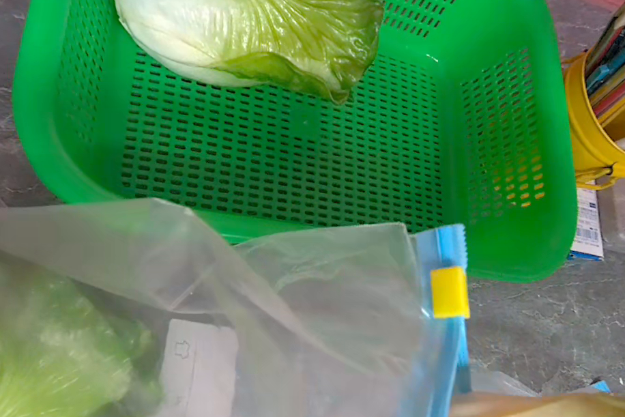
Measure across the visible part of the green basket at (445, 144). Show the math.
Real span ≈ 37.5 cm
Opposite edges: (28, 12), (563, 90)
Apparent span = √((563 - 28)² + (90 - 12)²) = 541 px
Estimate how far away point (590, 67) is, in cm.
35.5
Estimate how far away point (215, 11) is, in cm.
29.8
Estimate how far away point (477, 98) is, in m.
0.427
